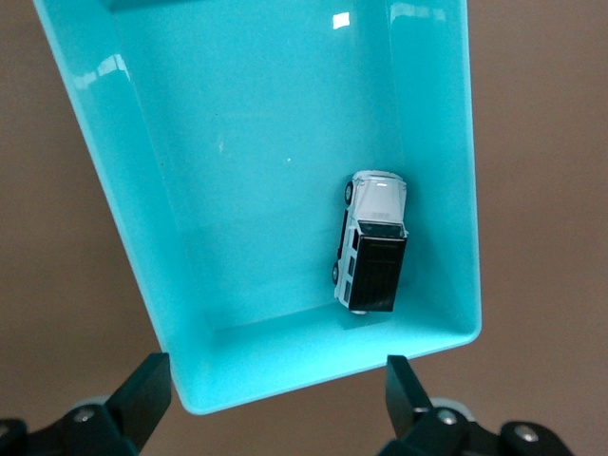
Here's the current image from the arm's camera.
the bin near column 257, row 161 depth estimate: 33 cm
the toy near column 373, row 243 camera distance: 31 cm
distance from camera to the spot at column 247, row 350: 34 cm
the spot at column 276, row 302 camera depth: 37 cm
the spot at column 140, row 227 depth value: 26 cm
